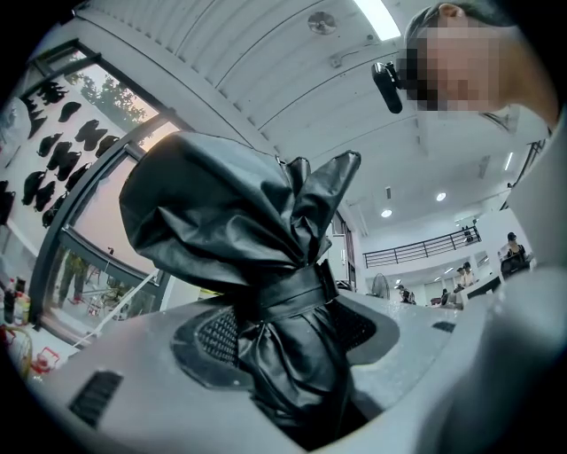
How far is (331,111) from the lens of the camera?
1.15 metres

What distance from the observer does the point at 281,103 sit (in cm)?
115.6

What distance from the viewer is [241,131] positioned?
1310mm

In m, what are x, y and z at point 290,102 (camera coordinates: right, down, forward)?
(0.065, -1.335, 1.136)

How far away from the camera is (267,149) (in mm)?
1576

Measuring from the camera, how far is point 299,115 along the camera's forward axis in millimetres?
1255

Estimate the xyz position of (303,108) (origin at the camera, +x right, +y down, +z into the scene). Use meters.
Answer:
(0.211, -1.289, 1.180)

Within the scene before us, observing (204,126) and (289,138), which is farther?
(289,138)

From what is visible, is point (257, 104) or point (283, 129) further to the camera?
point (283, 129)

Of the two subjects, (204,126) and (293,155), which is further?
(293,155)

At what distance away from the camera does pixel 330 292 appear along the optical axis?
88mm

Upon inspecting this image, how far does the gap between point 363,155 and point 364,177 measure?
0.39 meters

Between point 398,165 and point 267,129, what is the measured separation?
1.89 meters

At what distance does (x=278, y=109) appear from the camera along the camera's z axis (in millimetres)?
1217

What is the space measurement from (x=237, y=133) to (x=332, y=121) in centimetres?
108.9

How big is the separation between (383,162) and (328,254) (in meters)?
1.59

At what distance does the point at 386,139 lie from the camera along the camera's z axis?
125.7 cm

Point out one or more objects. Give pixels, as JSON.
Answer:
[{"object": "strap", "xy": [289, 289]}]
